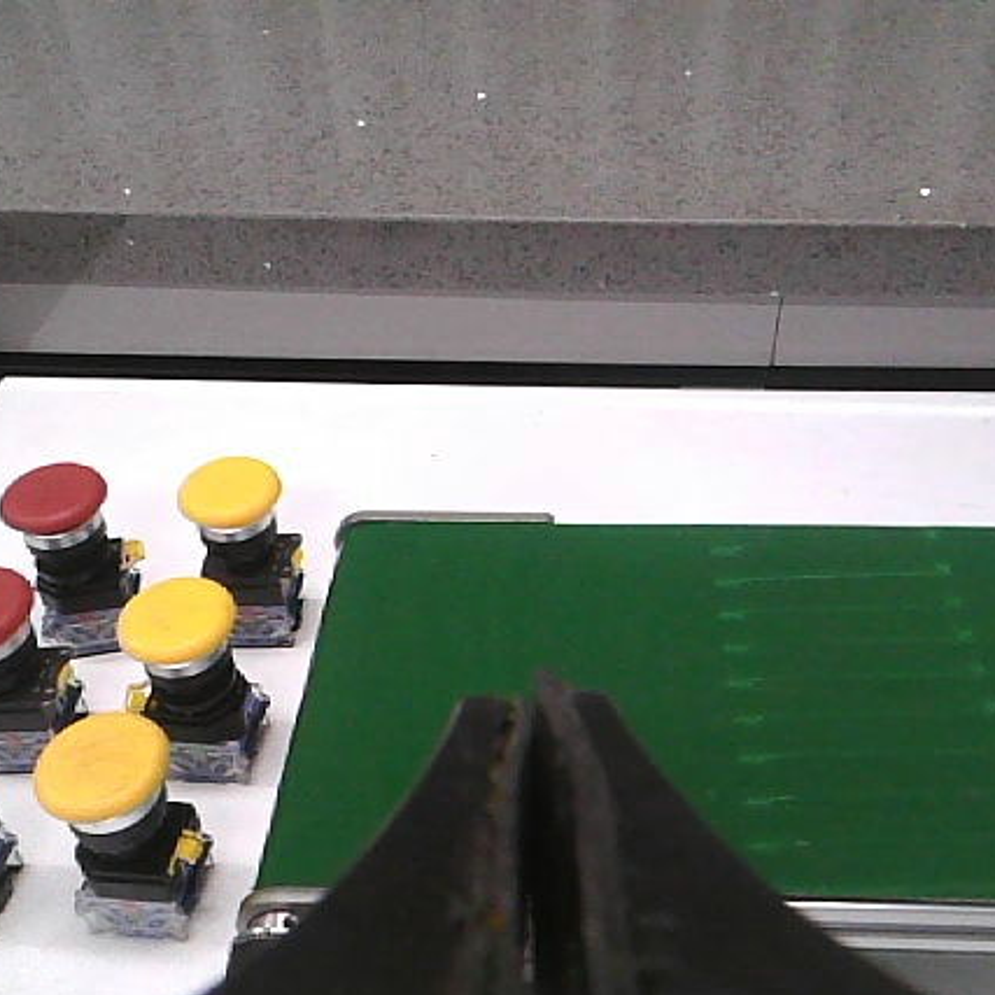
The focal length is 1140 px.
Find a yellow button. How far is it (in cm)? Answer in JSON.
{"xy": [101, 767], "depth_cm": 33.6}
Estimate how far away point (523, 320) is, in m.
0.59
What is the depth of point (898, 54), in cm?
70.9
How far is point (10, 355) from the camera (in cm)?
63.1
